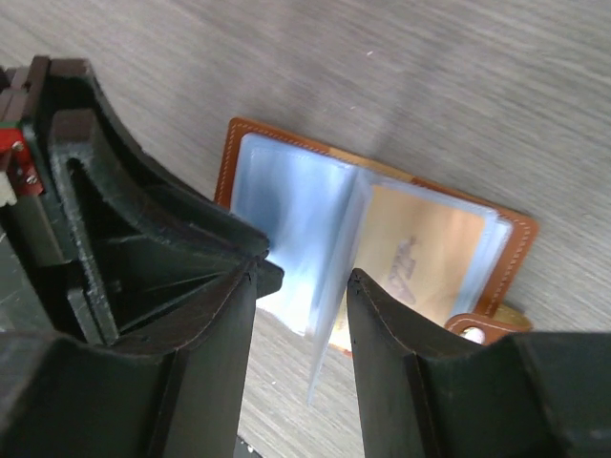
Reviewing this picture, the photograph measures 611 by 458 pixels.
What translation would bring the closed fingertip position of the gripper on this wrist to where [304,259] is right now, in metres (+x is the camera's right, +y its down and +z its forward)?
(0.001, -0.002, 0.053)

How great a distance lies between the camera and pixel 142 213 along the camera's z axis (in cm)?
11.8

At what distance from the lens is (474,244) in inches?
6.70

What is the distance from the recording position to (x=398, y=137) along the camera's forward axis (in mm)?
177

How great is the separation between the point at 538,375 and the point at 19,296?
130 millimetres

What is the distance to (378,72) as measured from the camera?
0.572ft

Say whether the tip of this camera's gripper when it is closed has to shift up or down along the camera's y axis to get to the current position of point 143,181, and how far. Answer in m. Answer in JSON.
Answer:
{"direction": "up", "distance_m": 0.036}

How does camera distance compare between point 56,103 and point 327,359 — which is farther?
point 327,359

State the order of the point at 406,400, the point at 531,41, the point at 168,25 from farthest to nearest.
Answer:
the point at 168,25
the point at 531,41
the point at 406,400

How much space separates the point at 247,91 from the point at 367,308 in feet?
0.49

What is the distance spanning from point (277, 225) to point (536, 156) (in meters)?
0.13

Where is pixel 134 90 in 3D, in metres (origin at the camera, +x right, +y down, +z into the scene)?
(-0.109, -0.087, 0.234)

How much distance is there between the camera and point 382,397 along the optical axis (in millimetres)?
80

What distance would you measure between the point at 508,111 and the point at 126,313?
17.4cm

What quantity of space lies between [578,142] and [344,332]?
0.453ft

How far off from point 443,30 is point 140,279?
0.16 meters

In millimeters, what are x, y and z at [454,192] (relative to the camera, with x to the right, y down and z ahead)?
(68, -17, 171)

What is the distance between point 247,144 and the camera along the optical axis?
0.20 metres

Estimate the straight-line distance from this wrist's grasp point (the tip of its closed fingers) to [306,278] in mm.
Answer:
55

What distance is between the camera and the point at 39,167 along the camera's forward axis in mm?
97

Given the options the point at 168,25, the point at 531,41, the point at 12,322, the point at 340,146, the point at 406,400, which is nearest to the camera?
the point at 406,400

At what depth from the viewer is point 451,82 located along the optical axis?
0.16 m

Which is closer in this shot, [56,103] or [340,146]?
[56,103]

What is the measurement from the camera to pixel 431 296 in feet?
0.59

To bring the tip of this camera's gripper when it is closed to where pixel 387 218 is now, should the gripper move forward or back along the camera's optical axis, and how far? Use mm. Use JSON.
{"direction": "forward", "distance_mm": 33}

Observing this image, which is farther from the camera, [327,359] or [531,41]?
[327,359]

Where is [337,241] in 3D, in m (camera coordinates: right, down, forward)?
(0.016, 0.007, 0.195)
